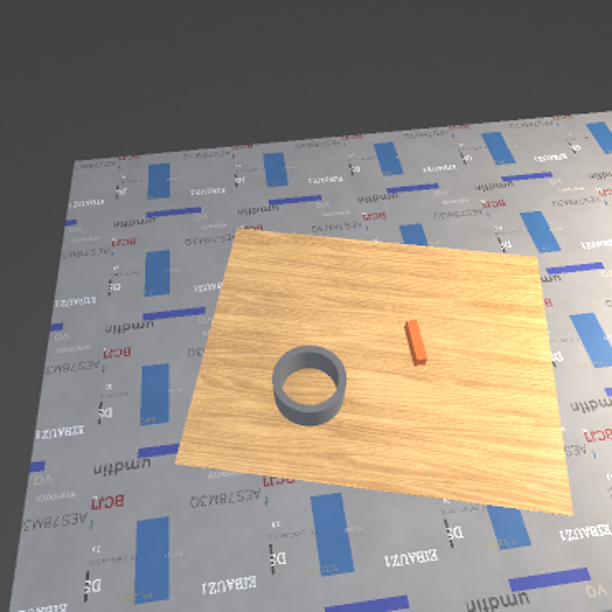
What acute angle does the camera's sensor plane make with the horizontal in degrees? 34
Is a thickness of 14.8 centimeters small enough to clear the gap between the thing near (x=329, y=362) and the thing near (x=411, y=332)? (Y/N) N
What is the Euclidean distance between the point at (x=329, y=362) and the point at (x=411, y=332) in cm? 13.4
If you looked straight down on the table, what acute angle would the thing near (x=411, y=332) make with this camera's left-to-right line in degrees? 83
